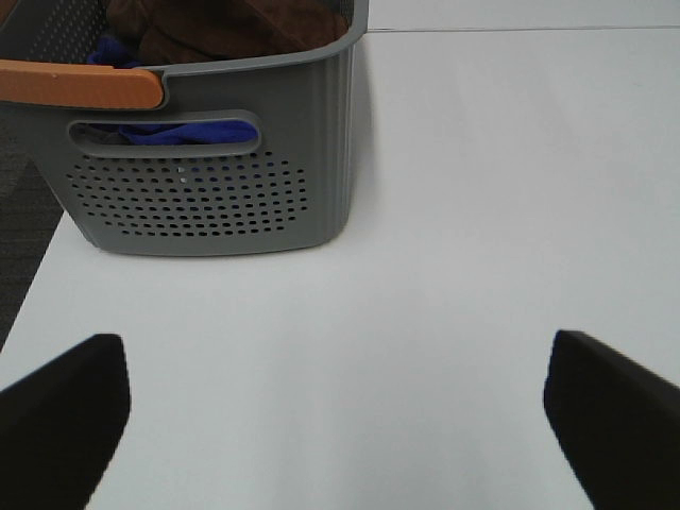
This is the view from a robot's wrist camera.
Of the flat orange bar at [80, 86] and the large dark reddish-brown terry towel at [235, 26], the one with the larger depth is the large dark reddish-brown terry towel.
Of the vivid blue cloth at [192, 132] and the spot at pixel [94, 488], the one farther from the camera is the vivid blue cloth at [192, 132].
In the real scene, the large dark reddish-brown terry towel at [235, 26] and the flat orange bar at [80, 86] are separated by 21.2cm, point to point.
Looking through the camera, the spot at pixel [136, 149] is about 34.6cm away.
Looking through the camera, the spot at pixel [104, 72] is about 29.1cm away.
The spot at pixel [340, 176] appears at a camera distance of 40.0cm.
